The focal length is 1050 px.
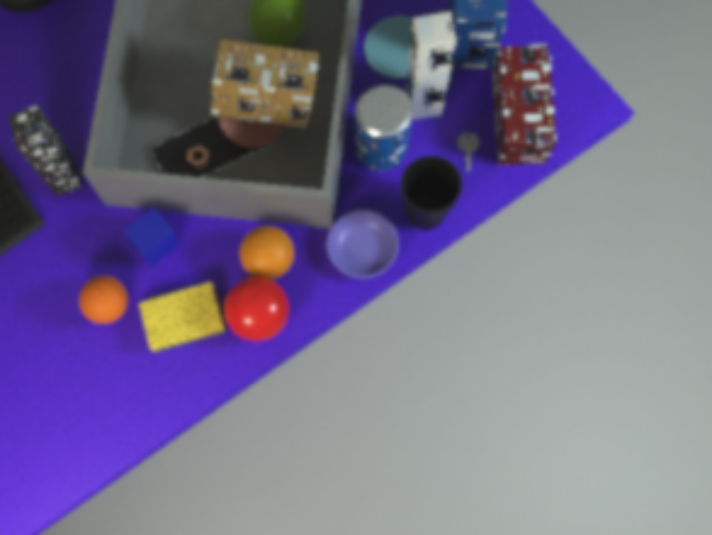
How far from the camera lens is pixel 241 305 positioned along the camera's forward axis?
1.257m

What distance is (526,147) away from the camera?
1321mm

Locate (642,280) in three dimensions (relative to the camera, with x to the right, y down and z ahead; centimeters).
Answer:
(58.5, 2.9, 229.1)

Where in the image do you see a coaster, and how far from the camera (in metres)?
(390,47), 1.419 metres

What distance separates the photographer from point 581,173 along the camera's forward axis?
235.4 cm

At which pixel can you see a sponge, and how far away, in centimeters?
[183, 317], 129.9 centimeters

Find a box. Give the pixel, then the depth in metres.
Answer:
[44,151], 1.236 metres

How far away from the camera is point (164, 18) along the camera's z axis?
1.434m

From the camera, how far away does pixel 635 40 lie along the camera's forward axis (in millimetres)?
2436

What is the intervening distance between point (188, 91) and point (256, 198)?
0.228 metres

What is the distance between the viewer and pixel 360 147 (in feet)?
4.364

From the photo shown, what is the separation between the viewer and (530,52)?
1.338 meters

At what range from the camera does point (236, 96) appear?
1282 mm

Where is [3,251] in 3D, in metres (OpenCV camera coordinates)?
(-0.462, -0.021, 1.340)
